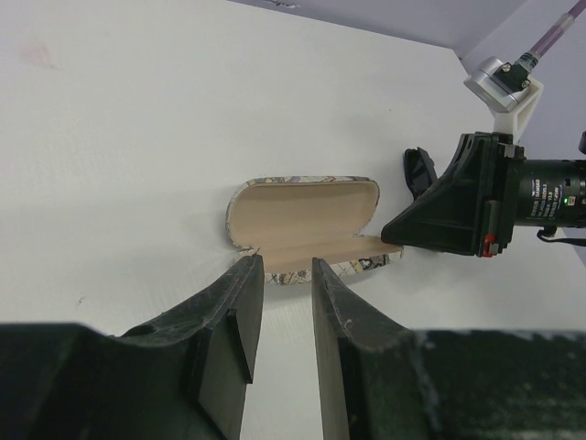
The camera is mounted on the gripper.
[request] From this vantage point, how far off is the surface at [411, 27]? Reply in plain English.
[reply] 0.62 m or so.
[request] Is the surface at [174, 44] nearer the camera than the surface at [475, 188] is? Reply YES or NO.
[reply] NO
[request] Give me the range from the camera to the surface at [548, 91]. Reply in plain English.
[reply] It's 0.67 m away.
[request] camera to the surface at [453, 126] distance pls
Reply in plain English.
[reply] 0.59 m, roughly.
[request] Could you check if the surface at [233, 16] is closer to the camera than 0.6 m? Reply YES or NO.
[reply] YES
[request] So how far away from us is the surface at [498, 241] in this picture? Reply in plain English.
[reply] Close to 0.29 m.
